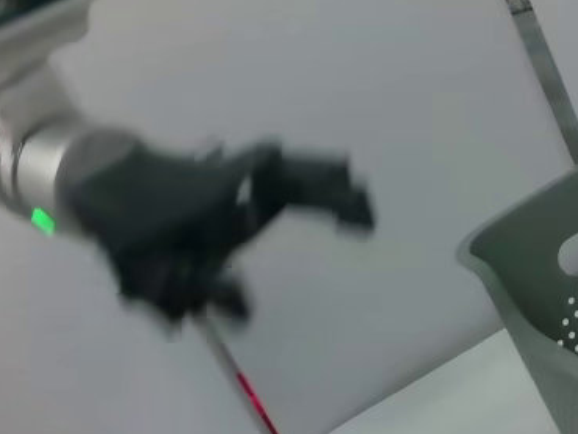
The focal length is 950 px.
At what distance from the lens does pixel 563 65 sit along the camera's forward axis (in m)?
0.852

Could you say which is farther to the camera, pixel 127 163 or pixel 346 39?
pixel 346 39

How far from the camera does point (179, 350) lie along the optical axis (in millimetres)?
877

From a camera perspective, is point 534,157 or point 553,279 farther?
point 534,157

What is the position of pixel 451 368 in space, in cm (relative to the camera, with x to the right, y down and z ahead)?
(15.3, 14.3, 88.0)

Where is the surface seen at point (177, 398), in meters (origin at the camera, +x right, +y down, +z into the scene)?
(-0.104, 0.170, 0.887)

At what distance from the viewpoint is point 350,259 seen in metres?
0.884

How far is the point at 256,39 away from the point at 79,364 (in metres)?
0.330

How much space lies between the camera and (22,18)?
0.474 metres

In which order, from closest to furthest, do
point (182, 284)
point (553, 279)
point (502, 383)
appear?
point (182, 284) < point (553, 279) < point (502, 383)

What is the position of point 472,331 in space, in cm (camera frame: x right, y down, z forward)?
(18.0, 11.2, 91.7)

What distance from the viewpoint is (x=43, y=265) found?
0.844 m

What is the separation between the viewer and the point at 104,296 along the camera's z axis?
0.857 metres

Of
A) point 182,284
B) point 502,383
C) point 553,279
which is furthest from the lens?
point 502,383

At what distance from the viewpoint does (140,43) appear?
0.816 meters

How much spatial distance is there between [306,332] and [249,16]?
11.49 inches

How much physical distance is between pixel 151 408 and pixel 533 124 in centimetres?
44.5

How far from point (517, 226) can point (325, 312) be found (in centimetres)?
33.0

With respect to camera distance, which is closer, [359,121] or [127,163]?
[127,163]

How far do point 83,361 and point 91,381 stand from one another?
0.82 inches

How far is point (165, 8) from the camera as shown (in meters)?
0.813

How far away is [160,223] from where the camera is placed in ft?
1.500

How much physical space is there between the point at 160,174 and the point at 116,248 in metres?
0.044
